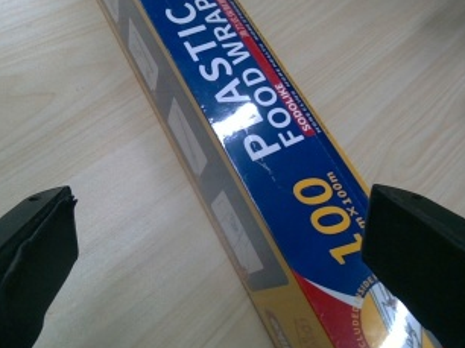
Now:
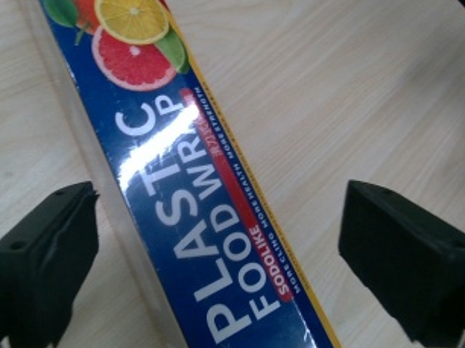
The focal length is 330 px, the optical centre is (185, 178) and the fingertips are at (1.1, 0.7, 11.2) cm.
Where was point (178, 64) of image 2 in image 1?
out of view
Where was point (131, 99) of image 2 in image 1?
out of view
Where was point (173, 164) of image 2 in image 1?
[211, 41]
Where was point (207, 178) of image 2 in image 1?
[238, 51]
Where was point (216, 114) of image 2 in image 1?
[243, 13]
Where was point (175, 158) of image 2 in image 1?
[212, 37]
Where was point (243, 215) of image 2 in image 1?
[269, 76]
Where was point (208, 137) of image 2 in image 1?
[237, 24]
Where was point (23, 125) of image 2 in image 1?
[90, 55]
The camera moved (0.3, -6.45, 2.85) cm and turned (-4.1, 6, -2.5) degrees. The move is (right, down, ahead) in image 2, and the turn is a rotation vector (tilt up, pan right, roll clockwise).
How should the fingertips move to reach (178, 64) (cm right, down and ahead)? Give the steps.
Match in image 1: out of view, so can't triangulate
Depth ≈ 13.0 cm
Right of the camera = (x − centre x) × depth / focal length = (178 − 185) × 13.0 / 330 = -0.3 cm
Down from the camera = (y − centre y) × depth / focal length = (64 − 178) × 13.0 / 330 = -4.5 cm
Offset = (right, down, depth) − fingertips = (-0.3, -4.5, 13.0) − (1.1, 0.7, 11.2) = (-1.4, -5.2, 1.8) cm
Would the fingertips close on that exact spot? no
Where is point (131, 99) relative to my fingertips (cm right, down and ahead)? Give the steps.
Match in image 1: out of view, so can't triangulate
Depth ≈ 12.1 cm
Right of the camera = (x − centre x) × depth / focal length = (131 − 185) × 12.1 / 330 = -2.0 cm
Down from the camera = (y − centre y) × depth / focal length = (99 − 178) × 12.1 / 330 = -2.9 cm
Offset = (right, down, depth) − fingertips = (-2.0, -2.9, 12.1) − (1.1, 0.7, 11.2) = (-3.1, -3.6, 0.9) cm
Would the fingertips close on that exact spot? no
